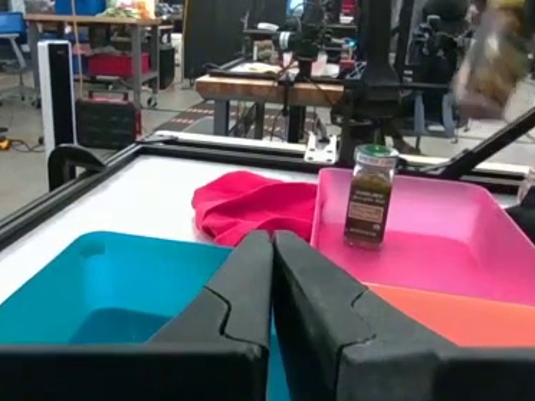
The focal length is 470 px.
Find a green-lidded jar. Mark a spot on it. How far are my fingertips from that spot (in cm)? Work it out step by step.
Where the fingertips would meet: at (275, 253), depth ~ 11.0 cm
Green-lidded jar: at (370, 197), depth ~ 49.5 cm
Forward = object depth - fingertip depth = 49.5 - 11.0 = 38.5 cm
Right of the fingertips ~ 13.7 cm
Down from the fingertips ~ 0.8 cm
Straight-line distance = sqrt(forward**2 + right**2 + down**2) = sqrt(38.5**2 + 13.7**2 + 0.8**2) = 40.9 cm
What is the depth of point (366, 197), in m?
0.496
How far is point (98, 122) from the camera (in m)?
3.527
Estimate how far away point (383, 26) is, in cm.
67.8
